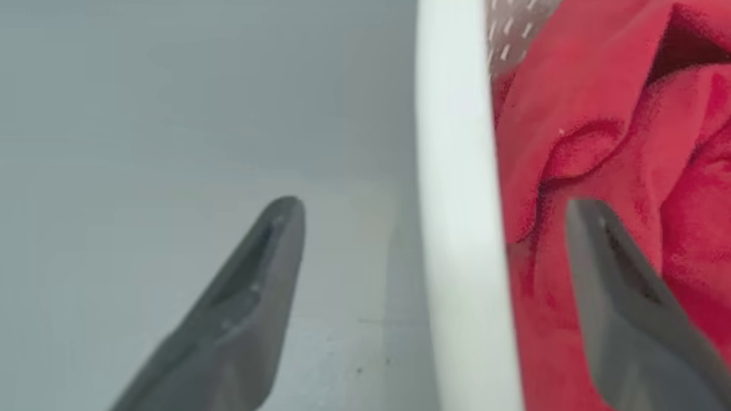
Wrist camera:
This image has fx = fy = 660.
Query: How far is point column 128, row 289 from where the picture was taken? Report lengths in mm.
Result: 259
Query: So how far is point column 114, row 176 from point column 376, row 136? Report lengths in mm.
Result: 105
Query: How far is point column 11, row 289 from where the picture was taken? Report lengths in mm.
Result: 260
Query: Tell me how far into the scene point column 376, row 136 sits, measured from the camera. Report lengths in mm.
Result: 268
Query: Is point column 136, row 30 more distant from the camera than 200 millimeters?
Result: yes
